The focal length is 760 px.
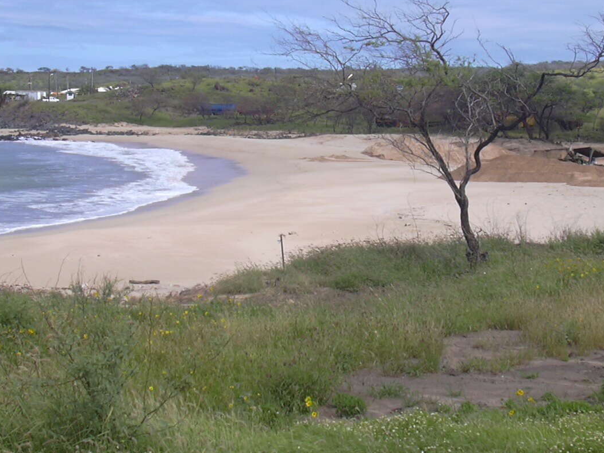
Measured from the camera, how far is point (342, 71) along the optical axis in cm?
1184

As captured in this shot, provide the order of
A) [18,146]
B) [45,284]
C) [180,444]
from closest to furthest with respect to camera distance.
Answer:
[180,444], [45,284], [18,146]

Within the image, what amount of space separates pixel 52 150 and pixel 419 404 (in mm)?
58465

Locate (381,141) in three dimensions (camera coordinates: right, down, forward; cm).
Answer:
(490, -521, 4662)

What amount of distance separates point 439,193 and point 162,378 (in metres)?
23.9

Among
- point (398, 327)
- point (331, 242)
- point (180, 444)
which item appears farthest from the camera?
point (331, 242)

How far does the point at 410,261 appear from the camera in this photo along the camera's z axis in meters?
12.8

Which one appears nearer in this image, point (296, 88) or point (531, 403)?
point (531, 403)

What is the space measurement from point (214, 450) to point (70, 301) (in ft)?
14.2

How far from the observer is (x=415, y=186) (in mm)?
31173

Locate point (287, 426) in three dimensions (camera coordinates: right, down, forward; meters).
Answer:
(-0.09, 1.27, 4.89)

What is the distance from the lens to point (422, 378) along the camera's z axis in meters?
6.47

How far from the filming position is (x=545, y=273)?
33.9 ft

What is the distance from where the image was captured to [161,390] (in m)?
5.24

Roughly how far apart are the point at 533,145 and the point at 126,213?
27.7 meters

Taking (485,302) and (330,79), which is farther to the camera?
(330,79)

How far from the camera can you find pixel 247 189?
31980 mm

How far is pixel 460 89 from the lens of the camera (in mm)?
12335

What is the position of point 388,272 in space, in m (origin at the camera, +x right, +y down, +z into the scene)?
(1.35, 0.72, 11.86)

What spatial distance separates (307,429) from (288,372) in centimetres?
119

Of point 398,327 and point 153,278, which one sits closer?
point 398,327

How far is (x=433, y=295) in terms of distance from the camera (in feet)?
31.2

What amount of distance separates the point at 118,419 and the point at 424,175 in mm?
31598
